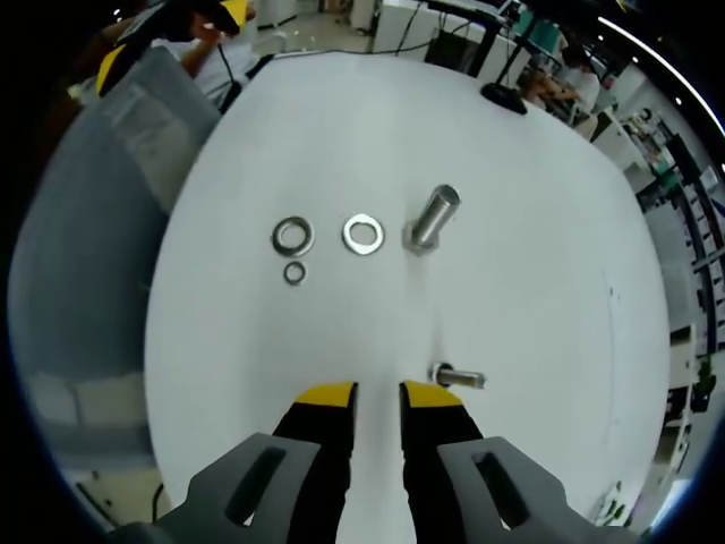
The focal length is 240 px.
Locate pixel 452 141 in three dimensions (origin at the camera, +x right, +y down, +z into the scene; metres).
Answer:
(0.102, -0.168, 0.251)

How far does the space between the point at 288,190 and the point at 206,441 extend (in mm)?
230

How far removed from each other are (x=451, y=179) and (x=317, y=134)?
0.152 meters

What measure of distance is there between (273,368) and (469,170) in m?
0.274

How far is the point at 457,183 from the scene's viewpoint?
22.8 cm

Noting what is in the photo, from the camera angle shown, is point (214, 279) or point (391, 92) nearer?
point (214, 279)

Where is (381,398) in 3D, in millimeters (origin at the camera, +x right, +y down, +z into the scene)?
(8, 87, 158)

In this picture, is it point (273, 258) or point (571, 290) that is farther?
point (571, 290)

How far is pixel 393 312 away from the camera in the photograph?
17.8 cm

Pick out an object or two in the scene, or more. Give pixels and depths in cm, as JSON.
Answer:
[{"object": "small bolt", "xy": [455, 377], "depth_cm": 12.9}]

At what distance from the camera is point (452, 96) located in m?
0.295

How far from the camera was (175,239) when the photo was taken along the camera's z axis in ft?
0.561

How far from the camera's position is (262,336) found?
0.160 meters

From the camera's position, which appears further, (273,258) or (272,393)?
(273,258)

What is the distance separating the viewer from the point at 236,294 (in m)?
0.166

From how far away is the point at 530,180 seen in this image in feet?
0.836

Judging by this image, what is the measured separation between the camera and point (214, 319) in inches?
6.21

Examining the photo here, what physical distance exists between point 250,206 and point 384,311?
0.482ft
